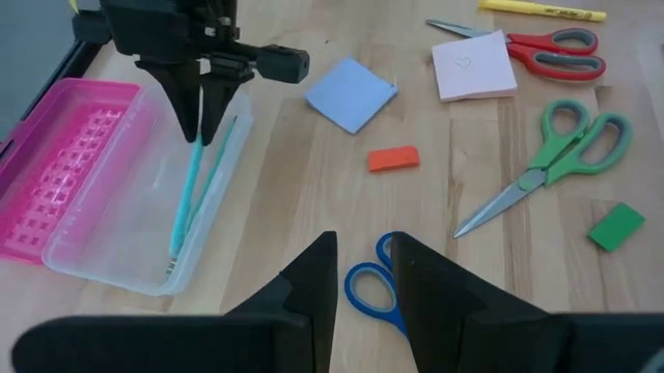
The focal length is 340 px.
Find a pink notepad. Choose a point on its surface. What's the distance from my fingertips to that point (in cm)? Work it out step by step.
Where the fingertips would meet: pixel (365, 248), depth ≈ 11.0 cm
Pink notepad: pixel (471, 60), depth ≈ 36.1 cm
Ahead = object depth − fingertip depth = 36.1 − 11.0 = 25.1 cm
Right of the fingertips ≈ 13.8 cm
Down from the fingertips ≈ -15.9 cm
Distance = √(ahead² + right² + down²) = √(25.1² + 13.8² + (-15.9)²) = 32.8 cm
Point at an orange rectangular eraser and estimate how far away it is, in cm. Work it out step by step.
Location: (392, 159)
Edge pixels: (369, 162), (418, 155)
Apparent span = √((418 − 369)² + (162 − 155)²) = 49 px
Actual span ≈ 4.8 cm
Depth = focal length × actual span ÷ apparent span = 340 × 4.8 ÷ 49 = 33.3 cm
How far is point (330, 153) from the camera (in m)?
0.347
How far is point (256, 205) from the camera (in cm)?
33.1
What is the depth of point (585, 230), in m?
0.279
